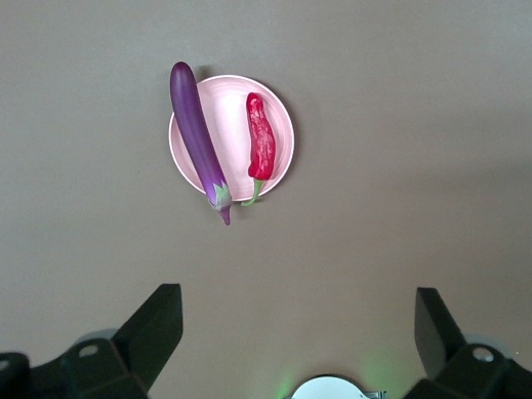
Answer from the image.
how long is the purple eggplant at 185,97
1) 40.5 cm
2) 8.1 cm
3) 23.7 cm
4) 13.9 cm
3
teleop here, will the purple eggplant at 185,97 fit between the pads at 1.5 cm open?
1) Yes
2) No
2
distance camera the red chili pepper at 262,141
1) 37.7 cm
2) 59.9 cm
2
camera to the purple eggplant at 185,97 distance pls
1) 56.3 cm
2) 28.2 cm
1
Give me the depth of the pink plate at 223,92.
1) 25.6 cm
2) 62.0 cm
3) 39.9 cm
4) 16.5 cm
2
